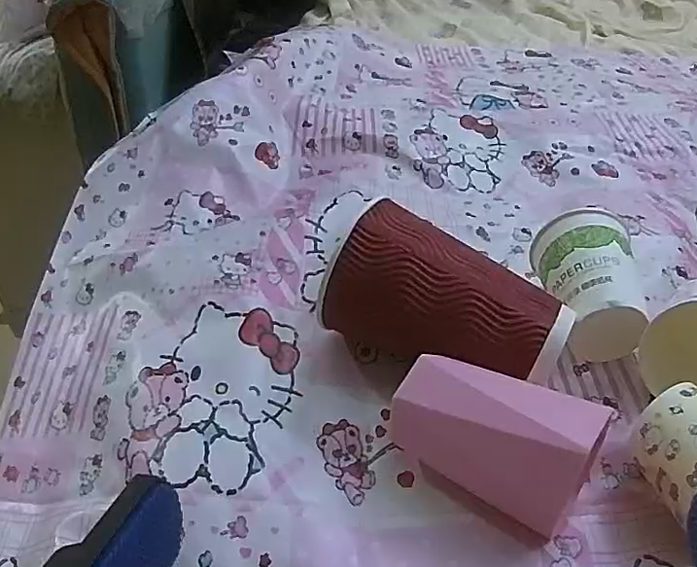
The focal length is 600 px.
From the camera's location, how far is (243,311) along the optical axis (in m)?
0.374

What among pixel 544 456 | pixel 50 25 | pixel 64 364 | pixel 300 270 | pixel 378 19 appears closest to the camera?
pixel 544 456

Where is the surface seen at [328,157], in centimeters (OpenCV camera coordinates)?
(-2.1, -11.9, 55.8)

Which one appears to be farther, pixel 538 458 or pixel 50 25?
pixel 50 25

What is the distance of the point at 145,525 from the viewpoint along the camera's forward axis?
99mm

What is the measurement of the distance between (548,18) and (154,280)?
0.958 metres

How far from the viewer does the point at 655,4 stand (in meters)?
1.120

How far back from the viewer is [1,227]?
32.24 inches

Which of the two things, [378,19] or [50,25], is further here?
[378,19]

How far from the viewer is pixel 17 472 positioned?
12.00 inches

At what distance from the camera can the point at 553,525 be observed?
237 mm

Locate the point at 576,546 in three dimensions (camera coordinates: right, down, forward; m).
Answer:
(0.108, 0.128, 0.255)

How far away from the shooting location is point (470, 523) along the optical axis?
0.881ft

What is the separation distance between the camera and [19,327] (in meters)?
0.987

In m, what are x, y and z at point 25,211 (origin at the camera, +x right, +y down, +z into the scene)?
(-0.477, -0.108, 0.785)

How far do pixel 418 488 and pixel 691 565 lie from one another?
0.146m

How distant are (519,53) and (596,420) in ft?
2.420

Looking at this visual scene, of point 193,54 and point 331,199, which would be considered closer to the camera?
point 331,199

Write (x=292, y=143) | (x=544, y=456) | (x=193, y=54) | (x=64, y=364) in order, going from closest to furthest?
(x=544, y=456), (x=64, y=364), (x=292, y=143), (x=193, y=54)

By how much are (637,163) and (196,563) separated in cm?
53.3

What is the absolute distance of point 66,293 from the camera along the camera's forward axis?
16.01 inches

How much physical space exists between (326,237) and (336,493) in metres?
0.211
